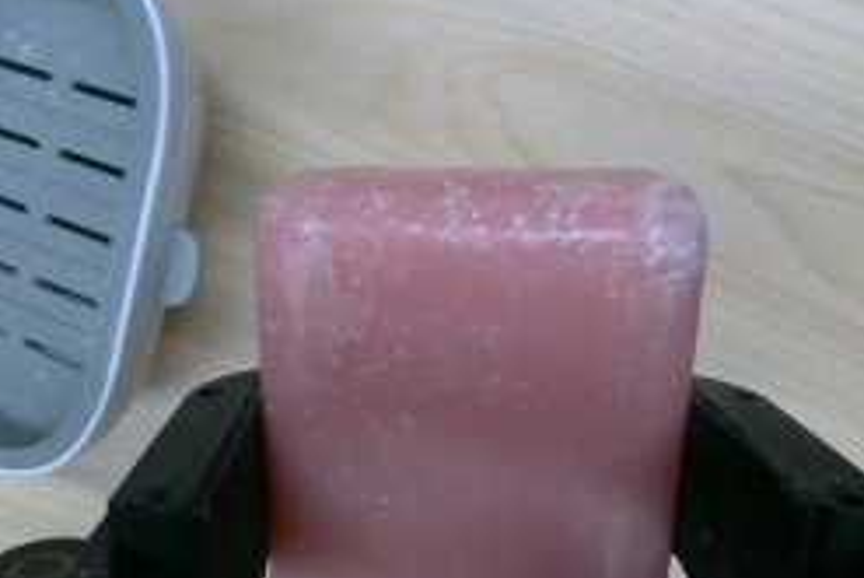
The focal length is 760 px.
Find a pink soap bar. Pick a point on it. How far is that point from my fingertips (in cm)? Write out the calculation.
Where the fingertips would meet: at (461, 425), depth: about 11.2 cm
Pink soap bar: at (480, 296), depth: about 7.8 cm
Forward = object depth - fingertip depth = 7.8 - 11.2 = -3.4 cm
Right of the fingertips: about -0.1 cm
Down from the fingertips: about -1.5 cm
Total distance = sqrt(forward^2 + right^2 + down^2) = sqrt((-3.4)^2 + (-0.1)^2 + (-1.5)^2) = 3.7 cm
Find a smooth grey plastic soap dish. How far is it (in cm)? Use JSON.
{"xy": [8, 162], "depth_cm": 19.3}
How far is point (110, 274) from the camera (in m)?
0.172
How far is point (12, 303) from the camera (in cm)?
19.9
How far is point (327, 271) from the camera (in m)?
0.078
